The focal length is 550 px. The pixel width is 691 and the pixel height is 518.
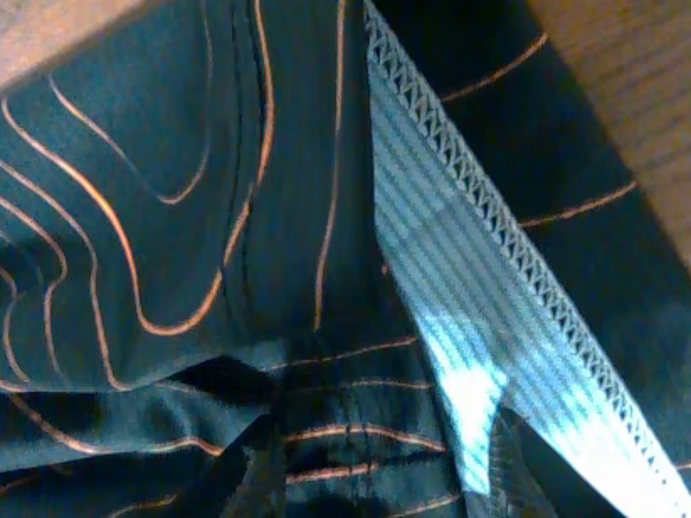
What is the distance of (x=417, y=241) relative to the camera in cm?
8.4

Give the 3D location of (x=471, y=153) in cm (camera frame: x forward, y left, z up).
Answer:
(7.7, -1.8, 1.5)

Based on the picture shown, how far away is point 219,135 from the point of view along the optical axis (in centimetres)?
8.5

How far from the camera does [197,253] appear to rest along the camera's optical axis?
91 mm

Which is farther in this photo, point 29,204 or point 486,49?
point 29,204

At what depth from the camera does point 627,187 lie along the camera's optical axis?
2.86 inches

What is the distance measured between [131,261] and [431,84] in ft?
0.192

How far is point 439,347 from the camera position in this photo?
0.294 feet

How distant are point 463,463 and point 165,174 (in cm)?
7.1

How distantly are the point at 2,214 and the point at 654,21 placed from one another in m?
0.109

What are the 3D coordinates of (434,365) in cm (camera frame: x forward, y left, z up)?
(9.1, -1.5, -1.8)

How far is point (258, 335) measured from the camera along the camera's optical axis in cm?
9.2

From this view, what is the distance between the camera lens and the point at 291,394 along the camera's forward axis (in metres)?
0.098

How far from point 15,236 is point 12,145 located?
17 mm

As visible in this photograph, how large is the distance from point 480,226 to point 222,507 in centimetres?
5.1

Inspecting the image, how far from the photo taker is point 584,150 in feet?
0.238

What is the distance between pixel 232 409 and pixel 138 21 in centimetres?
6.6

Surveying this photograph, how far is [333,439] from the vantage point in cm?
9.7

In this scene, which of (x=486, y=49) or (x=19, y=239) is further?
(x=19, y=239)

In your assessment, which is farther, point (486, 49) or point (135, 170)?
point (135, 170)

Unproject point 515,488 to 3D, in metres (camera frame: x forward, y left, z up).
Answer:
(0.076, -0.024, -0.033)
